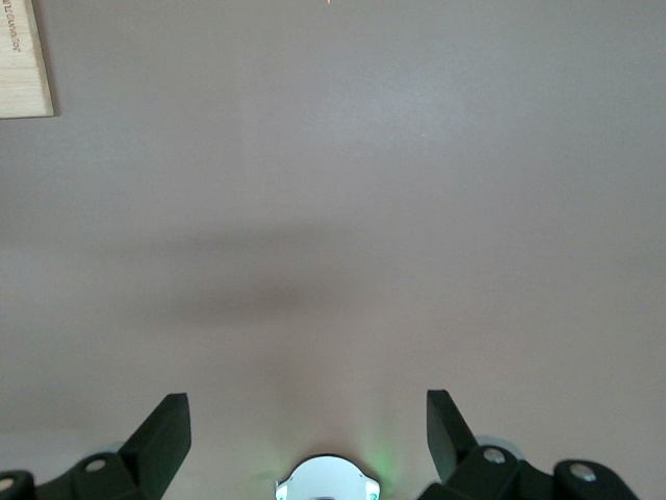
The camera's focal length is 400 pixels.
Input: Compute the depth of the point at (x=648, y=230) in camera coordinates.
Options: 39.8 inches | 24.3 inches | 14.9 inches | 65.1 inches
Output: 24.3 inches
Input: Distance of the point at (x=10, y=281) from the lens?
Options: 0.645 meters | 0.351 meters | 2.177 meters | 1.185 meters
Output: 0.645 meters
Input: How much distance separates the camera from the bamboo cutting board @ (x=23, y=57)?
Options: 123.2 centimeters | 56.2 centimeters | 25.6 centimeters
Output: 56.2 centimeters
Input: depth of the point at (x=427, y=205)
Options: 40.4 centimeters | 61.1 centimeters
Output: 61.1 centimeters
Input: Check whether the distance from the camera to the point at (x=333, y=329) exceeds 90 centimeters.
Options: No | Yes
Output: No
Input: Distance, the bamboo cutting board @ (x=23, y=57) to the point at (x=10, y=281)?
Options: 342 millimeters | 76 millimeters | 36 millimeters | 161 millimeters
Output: 342 millimeters
